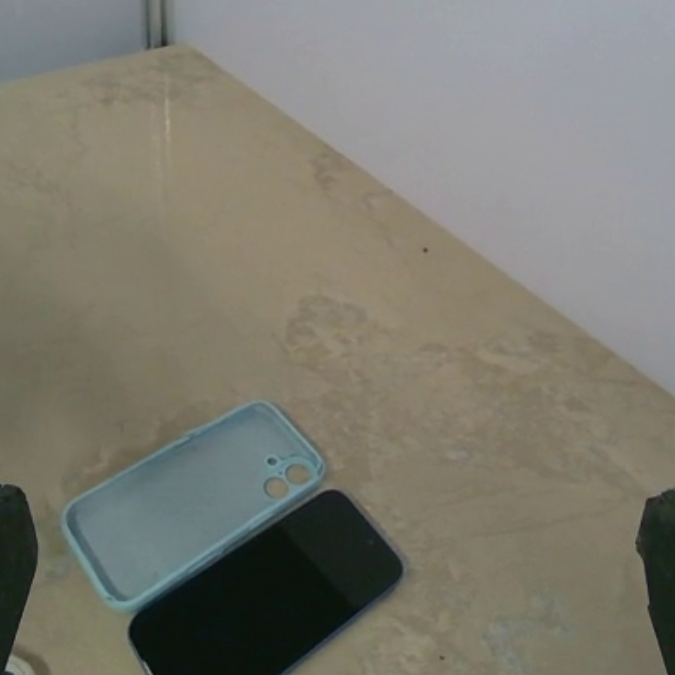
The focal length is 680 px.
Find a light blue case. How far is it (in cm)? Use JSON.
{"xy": [143, 531], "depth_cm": 39.1}
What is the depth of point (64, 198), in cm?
60.4
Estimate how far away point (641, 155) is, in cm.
48.1
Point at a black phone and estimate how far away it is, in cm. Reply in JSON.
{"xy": [225, 631], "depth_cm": 35.4}
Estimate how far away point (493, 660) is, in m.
0.370
